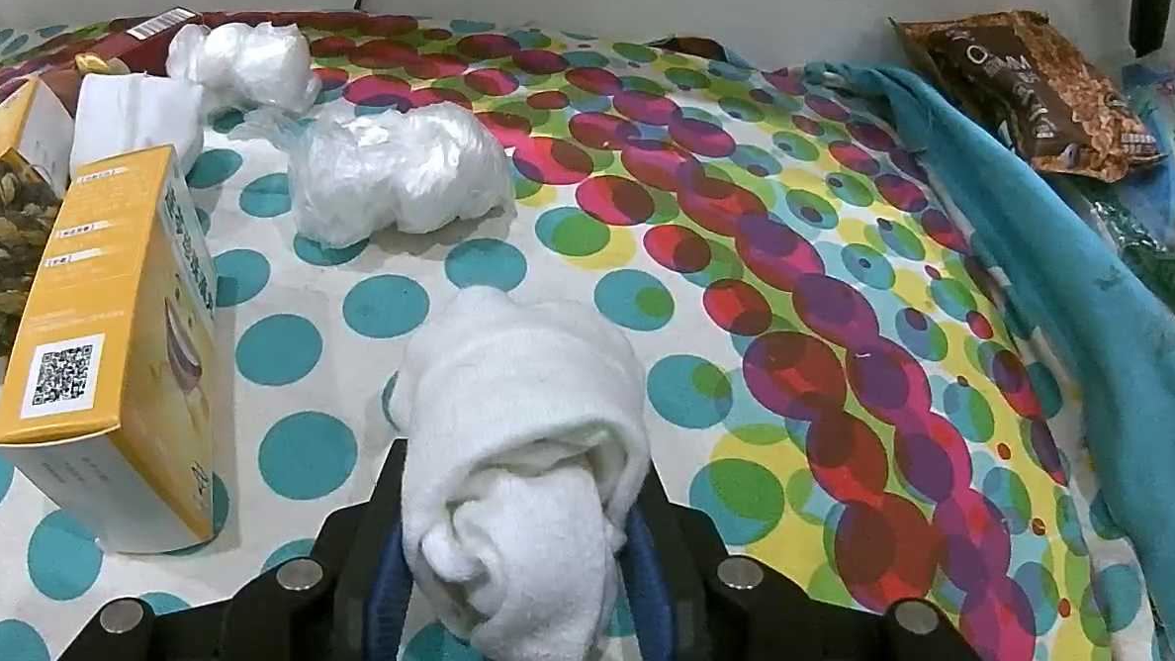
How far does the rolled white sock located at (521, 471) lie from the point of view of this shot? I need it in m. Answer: 0.087
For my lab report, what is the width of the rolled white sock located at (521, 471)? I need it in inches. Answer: 1.5
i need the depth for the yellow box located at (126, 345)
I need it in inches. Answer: 3.7
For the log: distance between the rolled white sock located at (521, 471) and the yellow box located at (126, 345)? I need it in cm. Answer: 7.4
